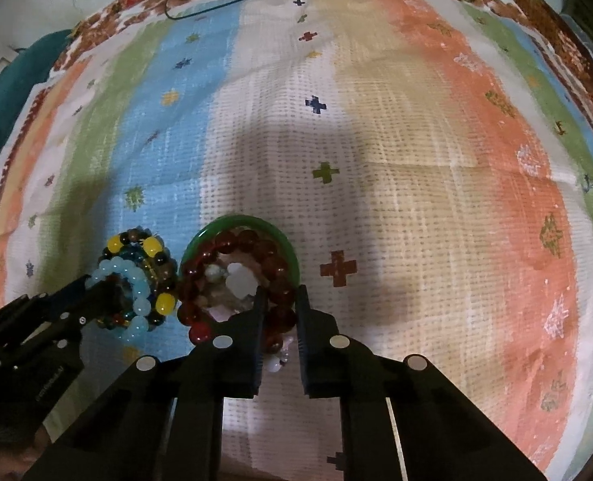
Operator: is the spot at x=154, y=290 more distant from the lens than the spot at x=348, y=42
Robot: No.
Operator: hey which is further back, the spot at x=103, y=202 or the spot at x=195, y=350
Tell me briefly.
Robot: Looks like the spot at x=103, y=202.
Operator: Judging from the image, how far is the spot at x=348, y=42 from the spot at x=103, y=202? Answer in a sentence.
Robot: They're about 10.8 inches apart.
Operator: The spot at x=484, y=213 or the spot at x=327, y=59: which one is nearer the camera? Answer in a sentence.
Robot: It's the spot at x=484, y=213.
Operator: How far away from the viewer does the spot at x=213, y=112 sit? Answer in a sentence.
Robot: I'd say 6.7 inches.
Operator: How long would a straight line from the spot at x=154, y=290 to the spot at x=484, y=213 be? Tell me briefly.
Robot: 8.7 inches or so.
